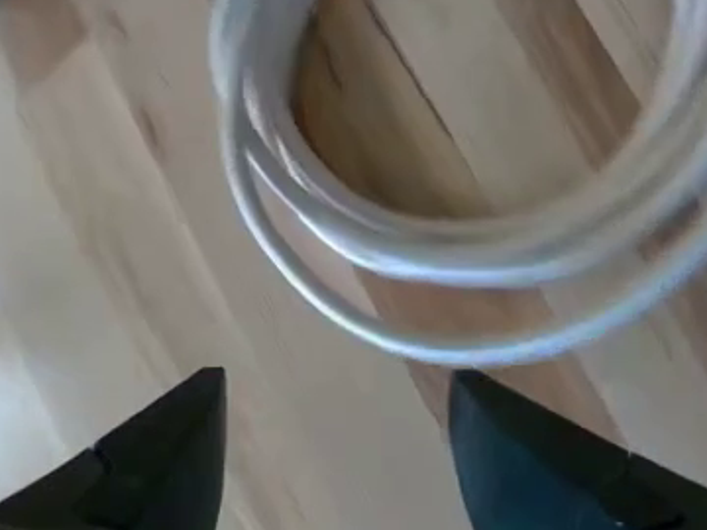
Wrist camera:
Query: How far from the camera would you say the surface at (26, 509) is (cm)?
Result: Looks like 5.7 centimetres.
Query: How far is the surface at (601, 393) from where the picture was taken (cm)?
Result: I'd say 17.8 centimetres.
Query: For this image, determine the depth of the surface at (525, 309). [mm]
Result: Around 183 millimetres.
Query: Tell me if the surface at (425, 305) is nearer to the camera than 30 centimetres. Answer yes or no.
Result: Yes.
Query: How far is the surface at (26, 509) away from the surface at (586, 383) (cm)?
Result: Approximately 15.5 centimetres.
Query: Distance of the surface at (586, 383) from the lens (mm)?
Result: Looks like 179 millimetres.
